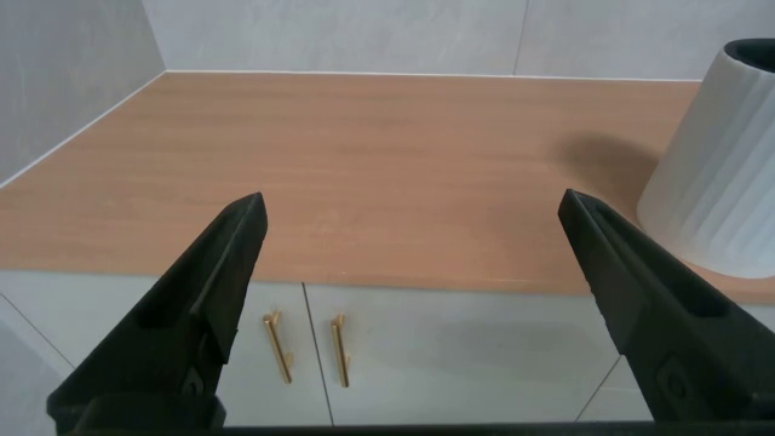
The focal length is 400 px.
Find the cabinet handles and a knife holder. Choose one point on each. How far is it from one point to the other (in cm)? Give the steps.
Cabinet handles: pixel (279, 350), depth ≈ 50.8 cm
Knife holder: pixel (715, 170), depth ≈ 38.6 cm
Offset in the image plane ≈ 51.3 cm
Depth offset = 50.8 - 38.6 = 12.2 cm
Total distance = √(offset in the image plane² + depth offset²) = √(51.3² + 12.2²) = 52.7 cm
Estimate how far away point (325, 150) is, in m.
0.63
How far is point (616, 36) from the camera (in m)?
0.82
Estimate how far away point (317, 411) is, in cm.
71.1
